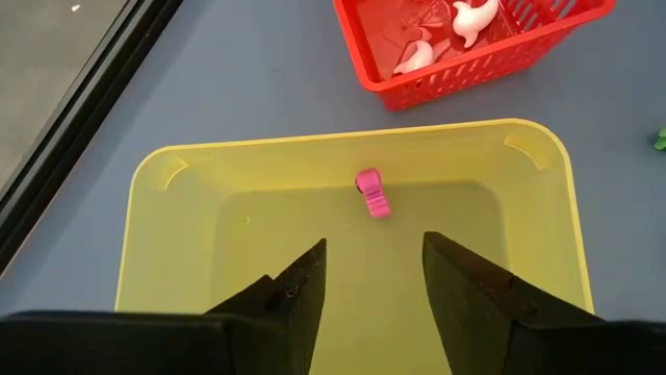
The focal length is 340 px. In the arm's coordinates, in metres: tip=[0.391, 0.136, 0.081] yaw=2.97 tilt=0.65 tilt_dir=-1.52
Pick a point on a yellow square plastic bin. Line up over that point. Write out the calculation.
Yellow square plastic bin: pixel (236, 202)
Going straight down, the gripper lands at: (380, 267)
Gap right in the image ≈ -0.090 m
Gap up in the image ≈ 0.042 m
Image right, in the arm's axes = (cos(yaw), sin(yaw)) = (cos(2.97), sin(2.97)) = (-0.985, 0.171)
Image up, in the arm's axes = (-sin(yaw), cos(yaw)) = (-0.171, -0.985)
Move = gap right × image right + gap up × image up = -0.090 × (-0.985, 0.171) + 0.042 × (-0.171, -0.985) = (0.081, -0.057) m
New position = tip + move = (0.391, 0.136) + (0.081, -0.057) = (0.472, 0.079) m
Length of the move = √(0.081² + (-0.057)²) = 0.099 m
Lined up before moving (within 0.02 m)? 0.099 ≥ 0.02, so no
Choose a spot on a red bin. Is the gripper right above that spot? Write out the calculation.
Red bin: pixel (535, 19)
Going straight down, the gripper lands at: (380, 267)
Gap right in the image ≈ 0.094 m
Gap up in the image ≈ 0.134 m
Image right, in the arm's axes = (cos(yaw), sin(yaw)) = (cos(2.97), sin(2.97)) = (-0.985, 0.171)
Image up, in the arm's axes = (-sin(yaw), cos(yaw)) = (-0.171, -0.985)
Move = gap right × image right + gap up × image up = 0.094 × (-0.985, 0.171) + 0.134 × (-0.171, -0.985) = (-0.116, -0.116) m
New position = tip + move = (0.391, 0.136) + (-0.116, -0.116) = (0.275, 0.020) m
Length of the move = √((-0.116)² + (-0.116)²) = 0.164 m
Lined up (within 0.02 m)? 0.164 ≥ 0.02, so no
